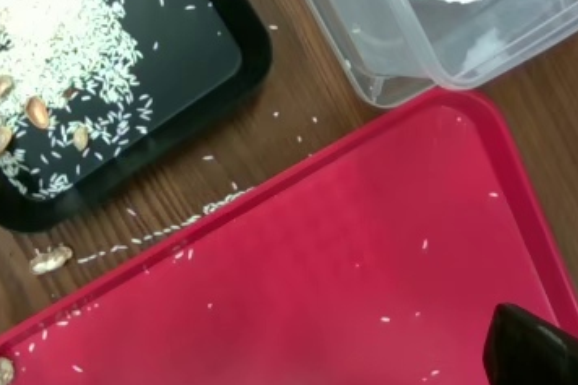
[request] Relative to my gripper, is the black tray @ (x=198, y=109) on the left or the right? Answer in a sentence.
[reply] From the hand's current position, the black tray @ (x=198, y=109) is to the left.
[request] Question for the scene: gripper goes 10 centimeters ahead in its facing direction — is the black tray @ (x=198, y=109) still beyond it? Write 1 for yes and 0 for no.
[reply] 1
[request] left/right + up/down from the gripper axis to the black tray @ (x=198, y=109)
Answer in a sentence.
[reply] To line the gripper up with the black tray @ (x=198, y=109) in its own frame, it should move 2.3 centimeters left and 5.6 centimeters down.
